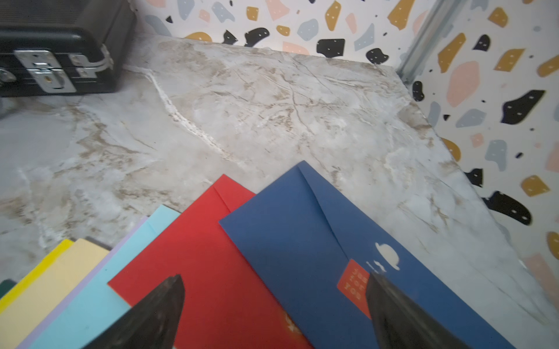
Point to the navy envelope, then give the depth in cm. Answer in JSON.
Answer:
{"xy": [302, 229], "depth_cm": 17.1}

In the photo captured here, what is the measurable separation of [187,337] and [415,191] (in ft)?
0.800

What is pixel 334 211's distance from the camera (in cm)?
18.5

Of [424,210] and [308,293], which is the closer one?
[308,293]

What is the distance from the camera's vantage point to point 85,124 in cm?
21.3

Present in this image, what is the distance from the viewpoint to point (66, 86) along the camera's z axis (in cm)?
21.8

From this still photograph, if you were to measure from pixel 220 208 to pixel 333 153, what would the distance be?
0.468ft

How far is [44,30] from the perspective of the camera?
7.36 inches

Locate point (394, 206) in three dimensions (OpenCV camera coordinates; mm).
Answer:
(124, 32, 203)

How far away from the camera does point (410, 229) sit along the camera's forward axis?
19.0 cm

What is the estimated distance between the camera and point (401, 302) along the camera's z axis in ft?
0.240

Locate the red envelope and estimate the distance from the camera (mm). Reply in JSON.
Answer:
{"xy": [205, 257], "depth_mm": 149}

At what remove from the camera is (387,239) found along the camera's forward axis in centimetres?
17.8

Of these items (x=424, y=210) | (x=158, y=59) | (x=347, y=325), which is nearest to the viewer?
(x=347, y=325)

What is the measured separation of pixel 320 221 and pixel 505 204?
264mm

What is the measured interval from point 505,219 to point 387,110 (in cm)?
18.6

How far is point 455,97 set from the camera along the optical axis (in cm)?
32.8

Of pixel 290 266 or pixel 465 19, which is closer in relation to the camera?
pixel 290 266

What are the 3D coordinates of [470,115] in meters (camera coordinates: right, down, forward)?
(0.303, -0.082, 0.304)
